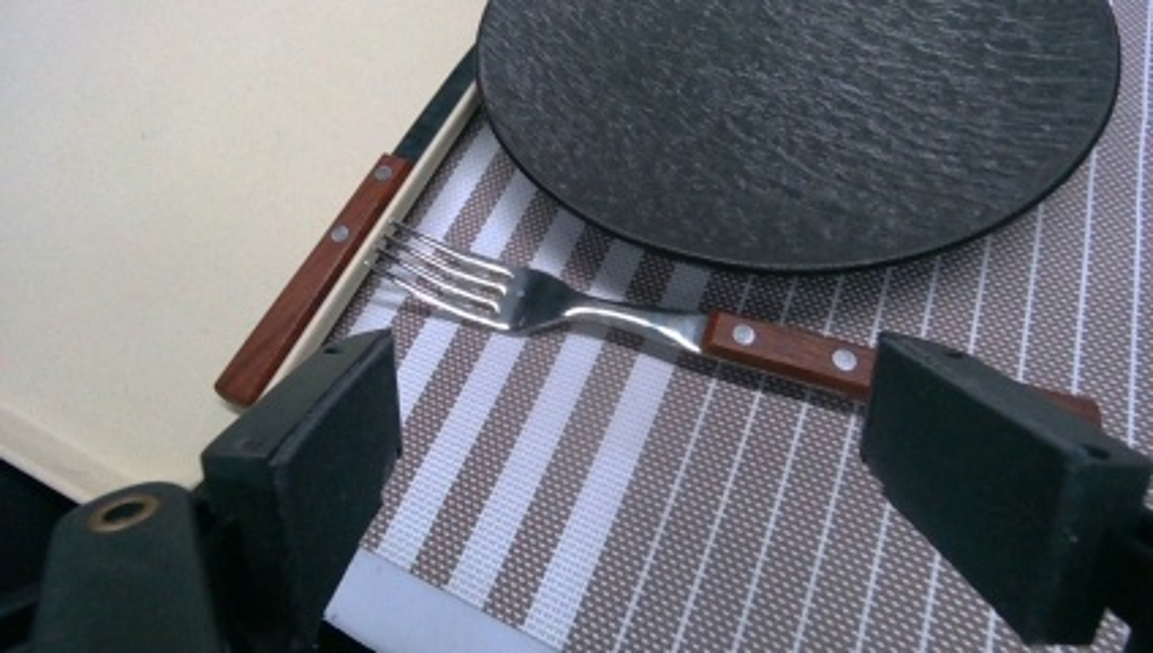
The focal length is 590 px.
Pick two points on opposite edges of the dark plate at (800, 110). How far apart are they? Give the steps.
Real size: about 17.7 cm
Opposite edges: (498, 136), (1097, 136)
Apparent size = 1097 - 498 = 599 px
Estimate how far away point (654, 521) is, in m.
0.16
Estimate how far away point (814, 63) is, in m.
0.21
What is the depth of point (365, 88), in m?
0.25
